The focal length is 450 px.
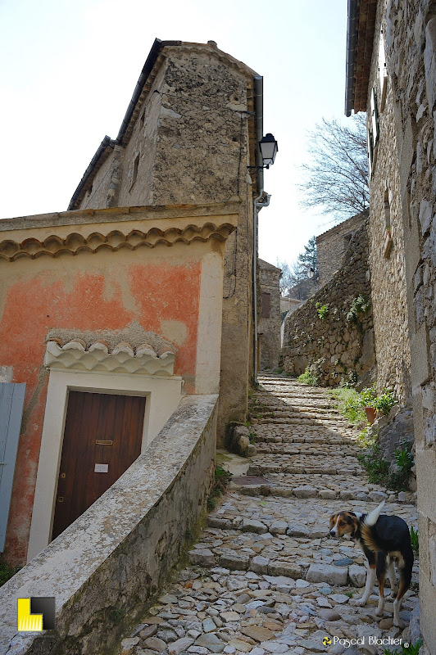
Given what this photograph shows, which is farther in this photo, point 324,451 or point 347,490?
point 324,451

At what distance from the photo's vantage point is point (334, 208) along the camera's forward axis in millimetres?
20031

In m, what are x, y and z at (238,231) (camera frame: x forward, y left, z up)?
(8.59, -0.40, 1.82)

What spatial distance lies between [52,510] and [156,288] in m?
2.68

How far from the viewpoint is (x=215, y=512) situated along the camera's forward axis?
4555 mm

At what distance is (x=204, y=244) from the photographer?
5.38 metres

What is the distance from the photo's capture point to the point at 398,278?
781cm

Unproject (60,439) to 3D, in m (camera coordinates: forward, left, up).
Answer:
(5.03, 1.75, -1.24)

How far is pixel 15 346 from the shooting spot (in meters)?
5.27

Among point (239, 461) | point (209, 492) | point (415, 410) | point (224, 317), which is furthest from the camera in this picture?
point (224, 317)

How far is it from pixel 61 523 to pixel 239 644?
119 inches

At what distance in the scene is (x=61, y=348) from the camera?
5055 millimetres

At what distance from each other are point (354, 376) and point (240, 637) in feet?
31.9

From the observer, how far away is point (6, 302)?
17.6ft

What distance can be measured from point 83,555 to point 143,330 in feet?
9.70

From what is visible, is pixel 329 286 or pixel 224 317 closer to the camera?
pixel 224 317

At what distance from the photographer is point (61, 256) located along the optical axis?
544 cm

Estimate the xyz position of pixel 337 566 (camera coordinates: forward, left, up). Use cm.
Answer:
(353, -93, -186)

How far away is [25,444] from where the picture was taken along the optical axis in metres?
5.05

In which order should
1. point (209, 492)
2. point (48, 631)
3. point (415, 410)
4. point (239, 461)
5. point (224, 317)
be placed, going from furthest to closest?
point (224, 317), point (239, 461), point (209, 492), point (415, 410), point (48, 631)

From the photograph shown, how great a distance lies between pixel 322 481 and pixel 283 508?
105cm

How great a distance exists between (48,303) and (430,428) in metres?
4.42

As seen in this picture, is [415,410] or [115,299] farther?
[115,299]
